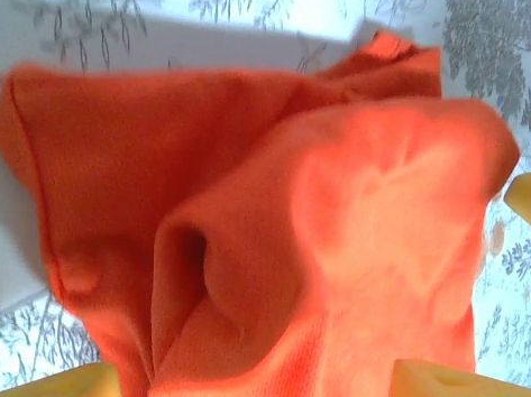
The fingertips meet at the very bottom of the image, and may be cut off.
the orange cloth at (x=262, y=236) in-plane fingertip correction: right by 2 mm; up by 23 mm
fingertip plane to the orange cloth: 23 mm
